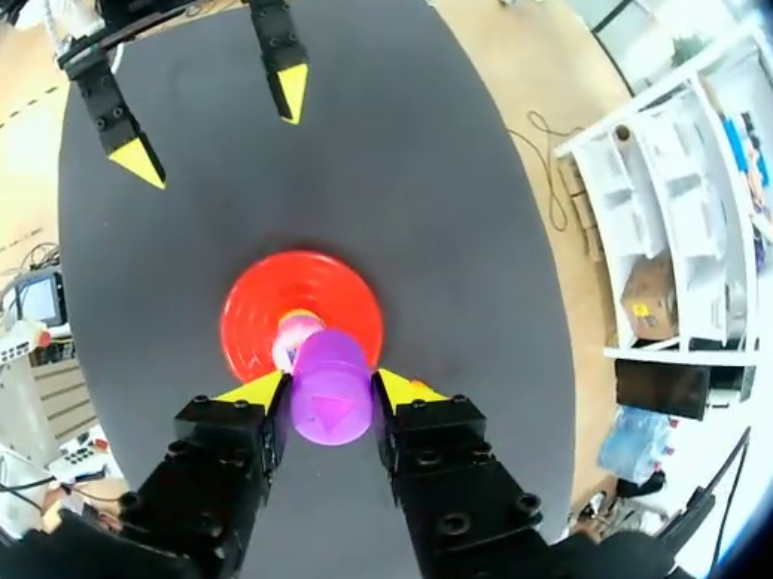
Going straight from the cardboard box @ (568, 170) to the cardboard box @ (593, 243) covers 383 millimeters.
